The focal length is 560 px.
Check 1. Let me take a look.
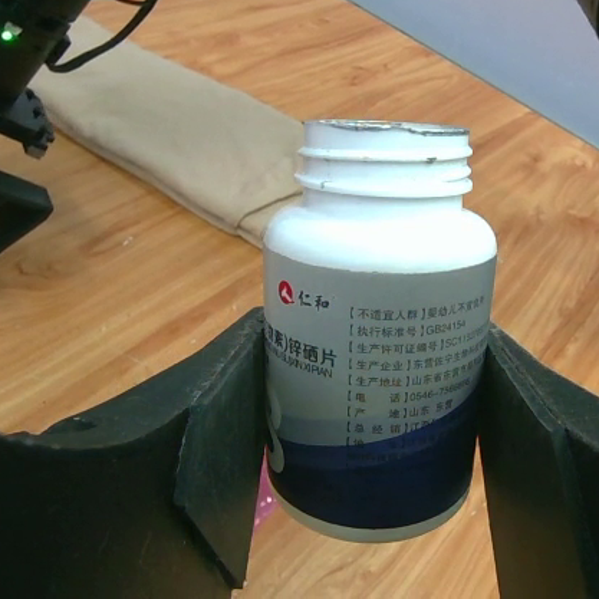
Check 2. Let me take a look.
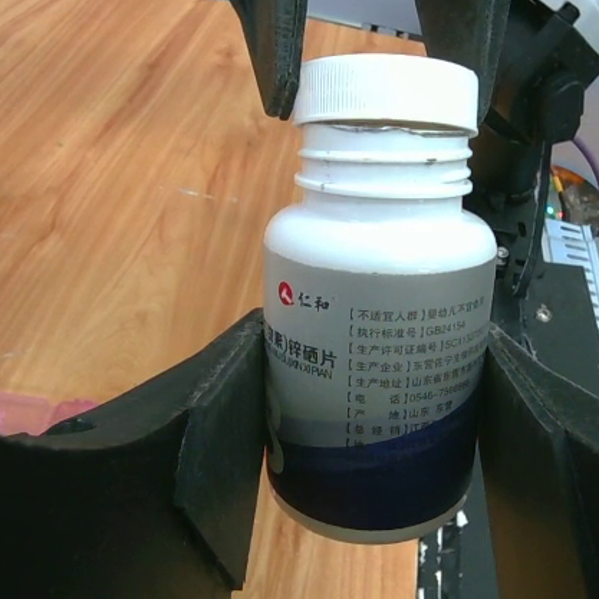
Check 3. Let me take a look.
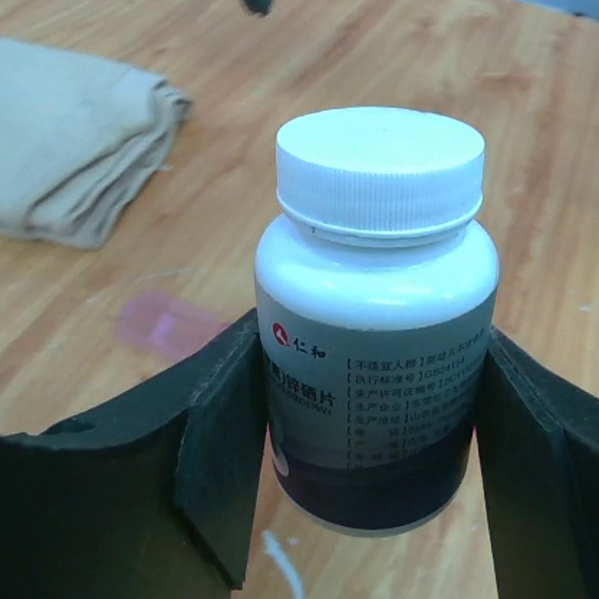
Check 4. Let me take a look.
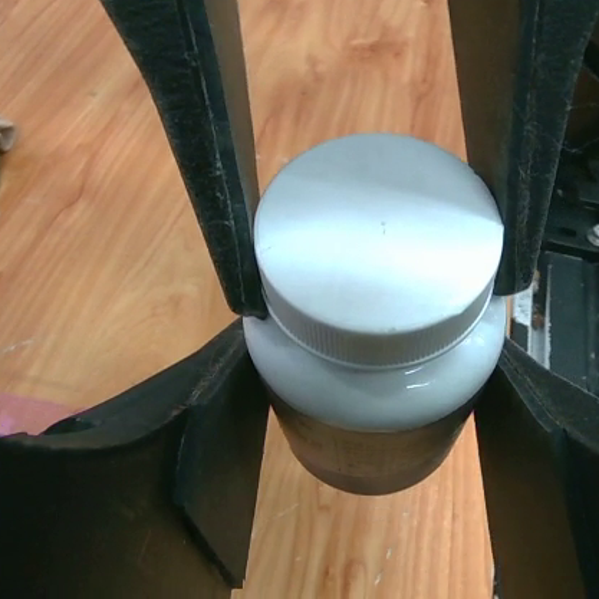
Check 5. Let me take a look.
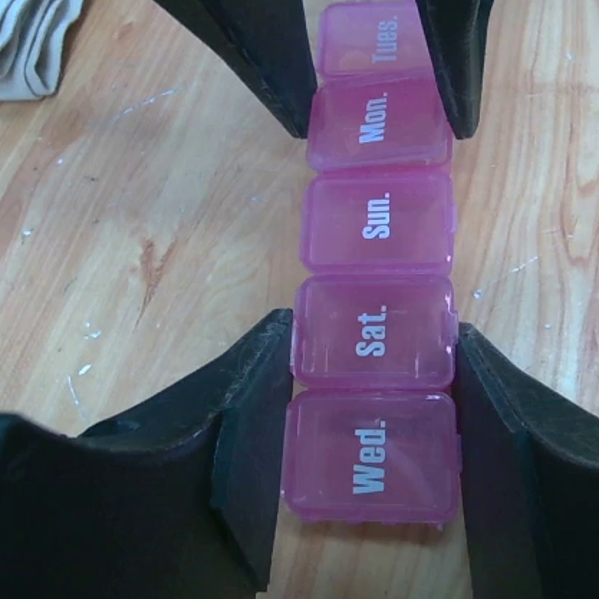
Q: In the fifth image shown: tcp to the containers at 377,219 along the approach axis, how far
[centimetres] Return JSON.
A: {"value_cm": 1.8}
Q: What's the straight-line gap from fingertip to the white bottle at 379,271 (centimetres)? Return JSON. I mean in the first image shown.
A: {"value_cm": 5.2}
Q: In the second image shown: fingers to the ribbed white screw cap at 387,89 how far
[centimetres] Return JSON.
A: {"value_cm": 7.0}
